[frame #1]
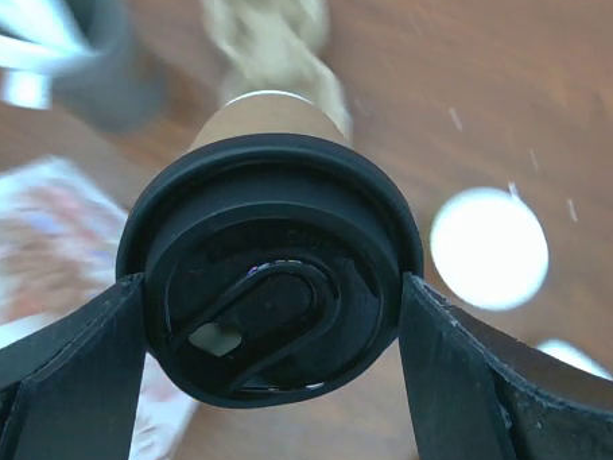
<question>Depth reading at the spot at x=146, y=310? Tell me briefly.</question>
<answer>About 13.2 cm from the camera.</answer>
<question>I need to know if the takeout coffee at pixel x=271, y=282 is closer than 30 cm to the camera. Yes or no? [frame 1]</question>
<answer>Yes.</answer>
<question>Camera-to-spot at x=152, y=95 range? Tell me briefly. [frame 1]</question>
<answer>About 51.6 cm.</answer>
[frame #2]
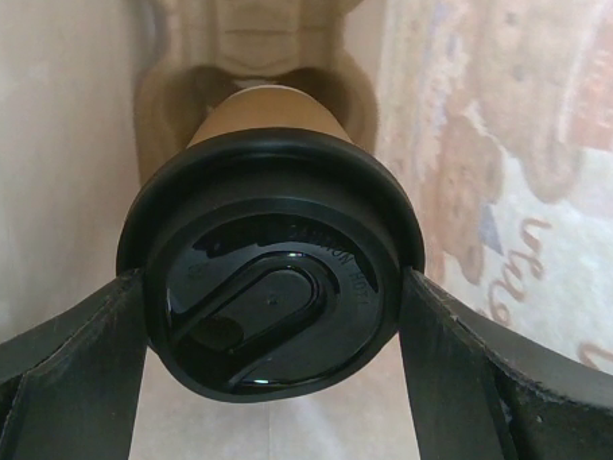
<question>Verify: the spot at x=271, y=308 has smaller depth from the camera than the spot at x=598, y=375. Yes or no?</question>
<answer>No.</answer>
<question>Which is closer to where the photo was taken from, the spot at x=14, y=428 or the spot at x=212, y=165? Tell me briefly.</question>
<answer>That would be the spot at x=14, y=428.</answer>
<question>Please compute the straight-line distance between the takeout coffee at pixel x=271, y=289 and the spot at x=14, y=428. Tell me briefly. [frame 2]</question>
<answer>It comes to 7.5 cm.</answer>
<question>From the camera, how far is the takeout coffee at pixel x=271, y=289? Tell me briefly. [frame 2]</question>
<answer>Maybe 13.8 cm.</answer>
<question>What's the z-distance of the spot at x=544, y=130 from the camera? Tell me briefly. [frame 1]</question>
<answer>About 53.9 cm.</answer>
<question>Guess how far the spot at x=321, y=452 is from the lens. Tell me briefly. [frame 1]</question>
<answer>The spot at x=321, y=452 sits about 50.7 cm away.</answer>
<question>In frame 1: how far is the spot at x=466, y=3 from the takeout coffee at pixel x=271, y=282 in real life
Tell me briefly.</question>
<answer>My estimate is 51.9 cm.</answer>
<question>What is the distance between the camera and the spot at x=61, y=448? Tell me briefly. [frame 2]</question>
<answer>8.5 cm, roughly.</answer>
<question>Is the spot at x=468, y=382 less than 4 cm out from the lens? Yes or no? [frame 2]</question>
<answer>No.</answer>
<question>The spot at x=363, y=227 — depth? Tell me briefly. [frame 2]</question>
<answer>Approximately 12.9 cm.</answer>
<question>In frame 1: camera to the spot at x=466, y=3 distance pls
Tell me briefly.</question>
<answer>55.6 cm, roughly.</answer>
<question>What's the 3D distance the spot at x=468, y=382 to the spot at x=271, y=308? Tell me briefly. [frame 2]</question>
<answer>Roughly 5.9 cm in a straight line.</answer>
